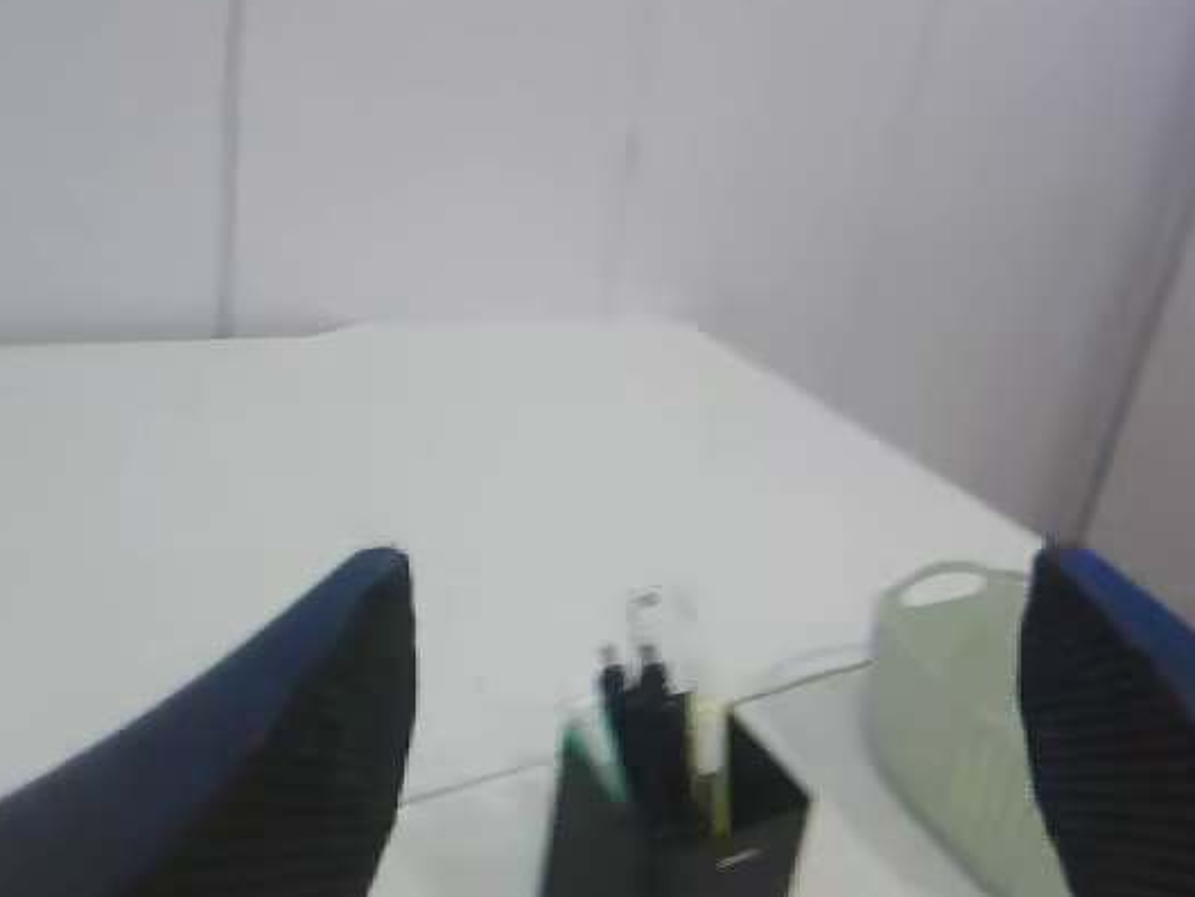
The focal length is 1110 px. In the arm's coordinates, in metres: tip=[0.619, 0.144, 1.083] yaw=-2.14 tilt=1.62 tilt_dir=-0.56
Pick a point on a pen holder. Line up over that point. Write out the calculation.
Pen holder: pixel (611, 864)
Going straight down, the gripper lands: below the image
Error right in the image ≈ 0.024 m
Error up in the image ≈ 0.221 m
Image right, in the arm's axes = (cos(yaw), sin(yaw)) = (cos(-2.14), sin(-2.14)) = (-0.539, -0.842)
Image up, in the arm's axes = (-sin(yaw), cos(yaw)) = (0.842, -0.539)
Move = error right × image right + error up × image up = 0.024 × (-0.539, -0.842) + 0.221 × (0.842, -0.539) = (0.173, -0.139) m
Goal = tip + move = (0.619, 0.144) + (0.173, -0.139) = (0.792, 0.005) m
Distance to move = √(0.173² + (-0.139)²) = 0.222 m
Lined up to begin with (within 0.02 m)? 0.222 ≥ 0.02, so no
